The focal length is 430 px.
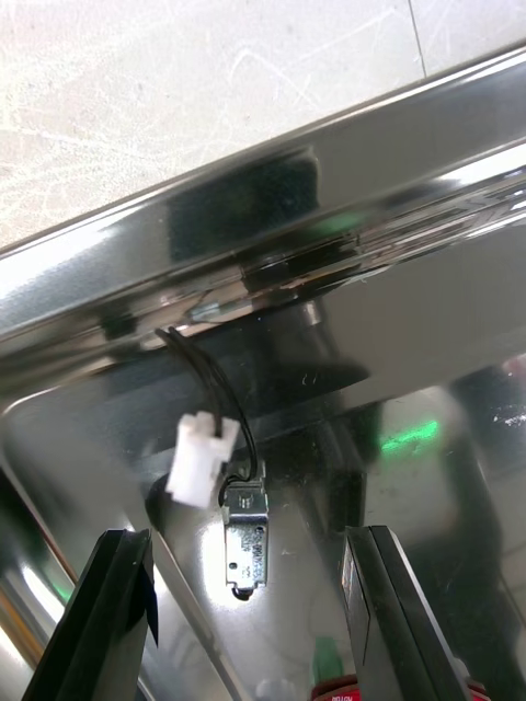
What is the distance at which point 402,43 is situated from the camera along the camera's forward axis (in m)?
0.080

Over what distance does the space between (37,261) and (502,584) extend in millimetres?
139

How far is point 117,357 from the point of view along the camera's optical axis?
3.78 inches

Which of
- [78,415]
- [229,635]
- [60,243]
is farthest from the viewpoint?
[229,635]

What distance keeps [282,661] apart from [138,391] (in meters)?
0.093

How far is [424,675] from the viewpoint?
0.065 m

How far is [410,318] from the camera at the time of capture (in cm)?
9.5

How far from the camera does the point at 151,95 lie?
83 millimetres

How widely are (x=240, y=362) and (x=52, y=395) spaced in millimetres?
44

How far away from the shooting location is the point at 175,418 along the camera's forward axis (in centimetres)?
10.1

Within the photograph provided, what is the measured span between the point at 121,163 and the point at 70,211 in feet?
0.048

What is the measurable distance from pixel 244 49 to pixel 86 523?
113 millimetres

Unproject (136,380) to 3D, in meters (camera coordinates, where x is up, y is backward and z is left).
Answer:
(-0.009, -0.098, 0.026)

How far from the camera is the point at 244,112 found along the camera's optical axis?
84 millimetres

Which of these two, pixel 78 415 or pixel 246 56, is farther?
pixel 78 415

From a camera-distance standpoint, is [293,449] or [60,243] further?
[293,449]

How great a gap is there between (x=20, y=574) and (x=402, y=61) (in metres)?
0.144

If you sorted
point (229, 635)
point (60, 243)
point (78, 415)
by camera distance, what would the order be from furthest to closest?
point (229, 635)
point (78, 415)
point (60, 243)

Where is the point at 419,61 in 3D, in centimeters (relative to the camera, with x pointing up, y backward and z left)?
(5.3, -8.1, -3.2)

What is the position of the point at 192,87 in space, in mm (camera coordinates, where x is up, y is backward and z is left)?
(49, -82, 12)

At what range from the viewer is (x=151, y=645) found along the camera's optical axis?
12.2 centimetres

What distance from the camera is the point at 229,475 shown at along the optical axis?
0.106 metres
